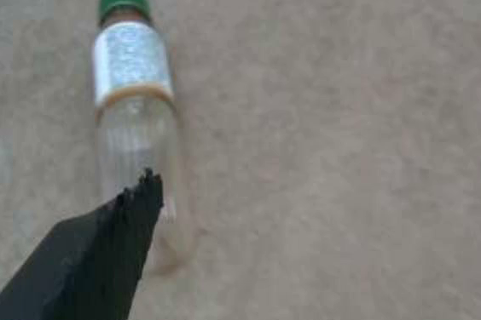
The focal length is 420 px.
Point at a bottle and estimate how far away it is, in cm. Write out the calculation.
Position in the image: (138, 133)
Endpoints: (98, 133), (177, 122)
Apparent size = sqrt((177 - 98)^2 + (133 - 122)^2) = 80 px
Real size: about 5.2 cm
Depth = focal length * real size / apparent size = 420 * 5.2 / 80 = 27.3 cm
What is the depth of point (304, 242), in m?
0.281
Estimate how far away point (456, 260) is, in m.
0.269
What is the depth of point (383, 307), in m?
0.262
